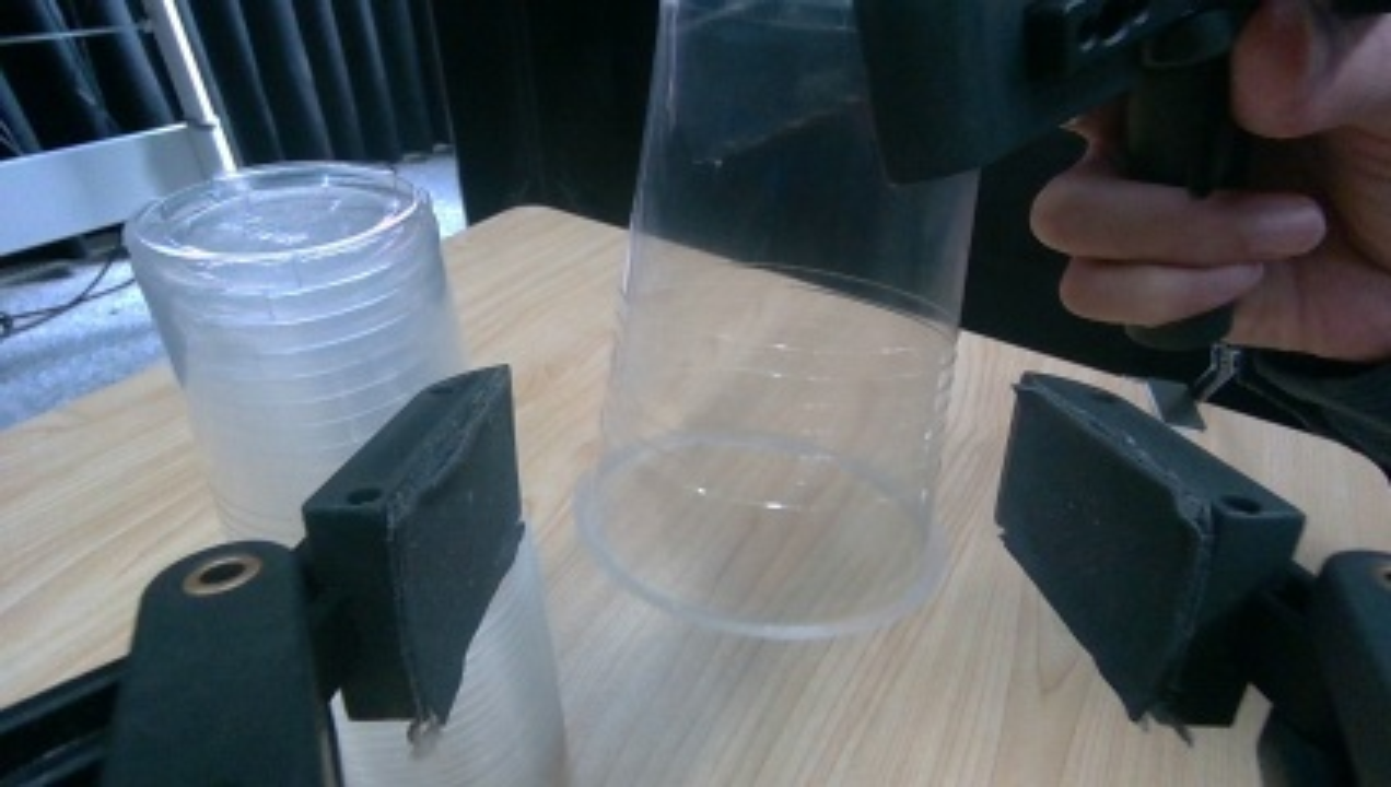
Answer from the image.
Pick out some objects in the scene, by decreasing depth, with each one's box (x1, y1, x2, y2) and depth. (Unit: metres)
1. black curtain: [184, 0, 449, 164]; 1.886 m
2. white metal frame: [0, 0, 236, 256]; 1.337 m
3. stacked clear plastic cups: [125, 164, 564, 787]; 0.117 m

